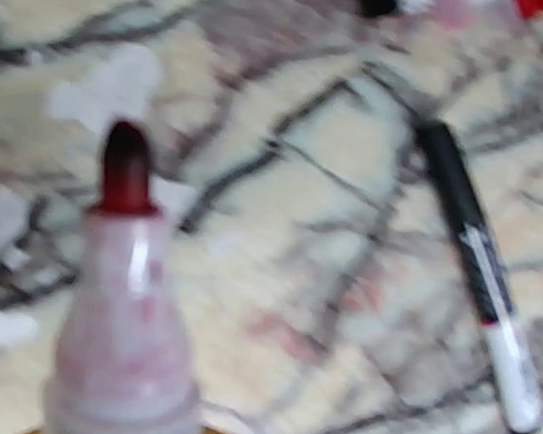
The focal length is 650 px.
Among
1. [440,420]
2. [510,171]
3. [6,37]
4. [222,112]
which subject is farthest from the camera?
[510,171]

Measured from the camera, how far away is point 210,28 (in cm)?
19.7

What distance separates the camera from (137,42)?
0.185m

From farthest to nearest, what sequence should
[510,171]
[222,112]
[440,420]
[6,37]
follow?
[510,171]
[440,420]
[222,112]
[6,37]

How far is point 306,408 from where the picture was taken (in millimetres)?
211

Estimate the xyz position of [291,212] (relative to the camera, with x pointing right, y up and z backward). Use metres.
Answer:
(0.006, 0.001, -0.208)

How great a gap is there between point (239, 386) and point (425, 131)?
109mm

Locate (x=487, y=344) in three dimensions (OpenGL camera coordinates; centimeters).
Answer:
(9.1, -5.4, -24.9)

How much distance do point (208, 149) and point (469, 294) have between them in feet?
0.407

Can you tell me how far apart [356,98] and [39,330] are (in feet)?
0.426

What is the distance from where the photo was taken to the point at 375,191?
225mm

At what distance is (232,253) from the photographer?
198 mm

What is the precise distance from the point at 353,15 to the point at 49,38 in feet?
0.359

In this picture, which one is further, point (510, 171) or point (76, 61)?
point (510, 171)

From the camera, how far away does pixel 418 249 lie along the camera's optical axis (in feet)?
0.767

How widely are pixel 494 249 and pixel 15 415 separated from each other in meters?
0.177

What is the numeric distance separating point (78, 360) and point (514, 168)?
24.6 centimetres

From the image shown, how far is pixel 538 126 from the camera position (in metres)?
0.272

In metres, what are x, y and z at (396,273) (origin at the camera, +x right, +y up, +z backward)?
(0.046, -0.021, -0.228)

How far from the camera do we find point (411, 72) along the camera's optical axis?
235 millimetres

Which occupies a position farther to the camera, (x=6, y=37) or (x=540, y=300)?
(x=540, y=300)

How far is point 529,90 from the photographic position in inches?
10.65

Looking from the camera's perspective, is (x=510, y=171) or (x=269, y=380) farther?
(x=510, y=171)
